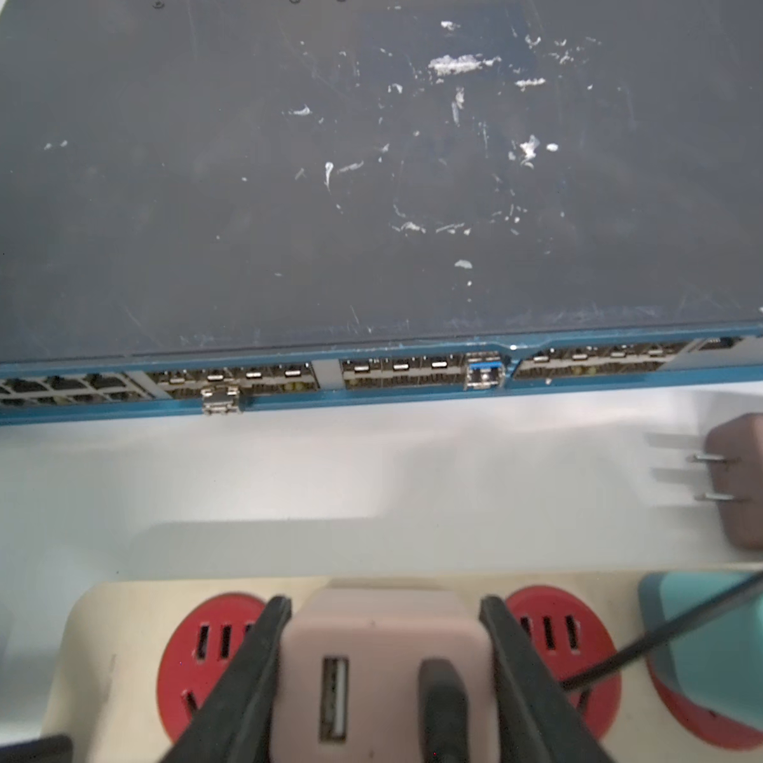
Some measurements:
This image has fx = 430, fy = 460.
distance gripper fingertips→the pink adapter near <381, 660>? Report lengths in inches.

0.8

